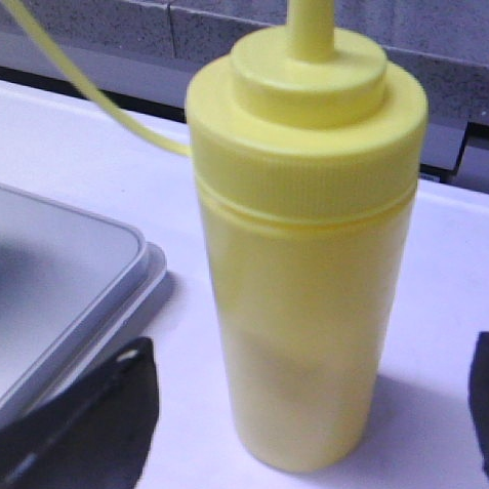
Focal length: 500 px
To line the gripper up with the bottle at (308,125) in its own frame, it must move 5.4 cm up.
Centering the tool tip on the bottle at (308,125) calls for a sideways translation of 0.5 cm left.
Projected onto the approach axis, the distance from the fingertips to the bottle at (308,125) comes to 1.7 cm.
